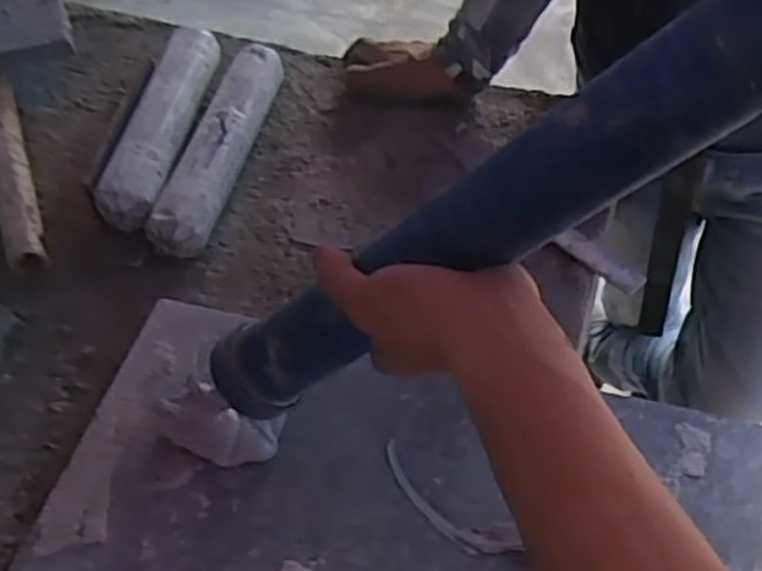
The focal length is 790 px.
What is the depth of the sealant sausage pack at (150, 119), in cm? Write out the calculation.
Edge pixels: (207, 30), (110, 226)
Real span ≈ 21.2 cm
Apparent span = sqrt((207 - 110)^2 + (226 - 30)^2) = 219 px
Depth = focal length * real span / apparent span = 790 * 21.2 / 219 = 76.5 cm
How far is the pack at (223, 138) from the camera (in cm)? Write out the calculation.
Edge pixels: (269, 47), (164, 255)
Real span ≈ 22.2 cm
Apparent span = sqrt((269 - 164)^2 + (255 - 47)^2) = 233 px
Depth = focal length * real span / apparent span = 790 * 22.2 / 233 = 75.3 cm
